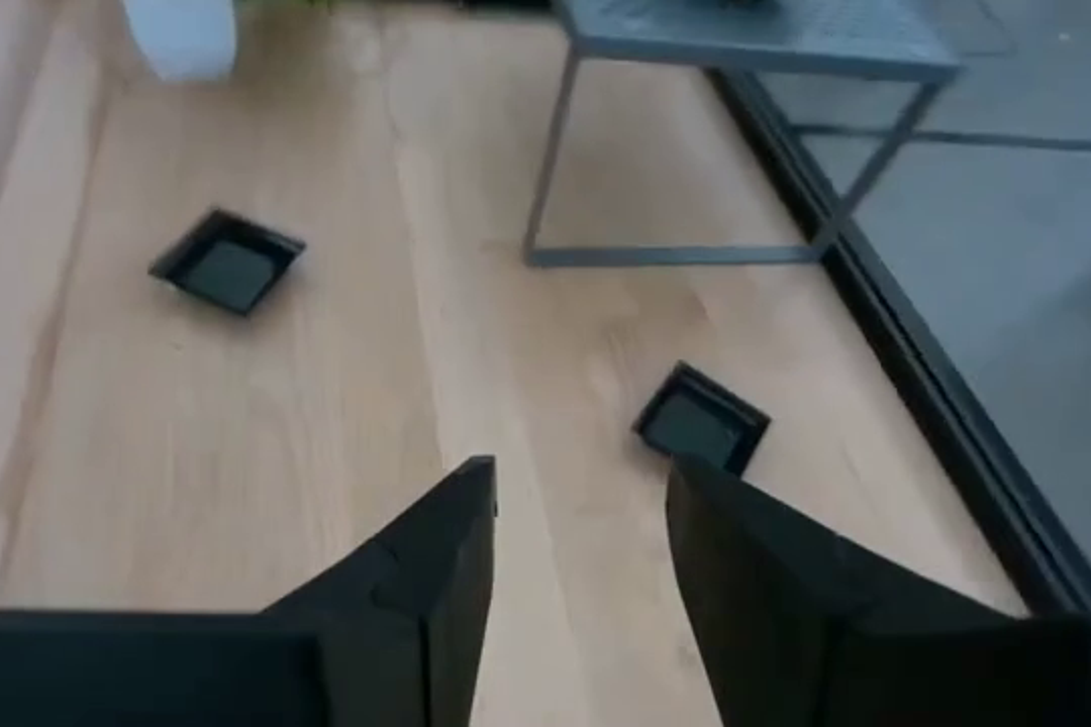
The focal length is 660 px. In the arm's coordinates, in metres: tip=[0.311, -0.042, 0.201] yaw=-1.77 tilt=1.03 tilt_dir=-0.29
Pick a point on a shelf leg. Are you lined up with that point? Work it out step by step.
Shelf leg: at (671, 257)
Going straight down, the gripper lands at: (461, 716)
Offset right in the image ~ 0.131 m
Offset up in the image ~ 0.291 m
Image right, in the arm's axes = (cos(yaw), sin(yaw)) = (cos(-1.77), sin(-1.77)) = (-0.198, -0.980)
Image up, in the arm's axes = (-sin(yaw), cos(yaw)) = (0.980, -0.198)
Move = offset right * image right + offset up * image up = 0.131 * (-0.198, -0.980) + 0.291 * (0.980, -0.198) = (0.259, -0.186) m
Target = tip + move = (0.311, -0.042) + (0.259, -0.186) = (0.570, -0.228) m
Distance to move = sqrt(0.259**2 + (-0.186)**2) = 0.319 m
Lined up (within 0.02 m)? 0.319 >= 0.02, so no
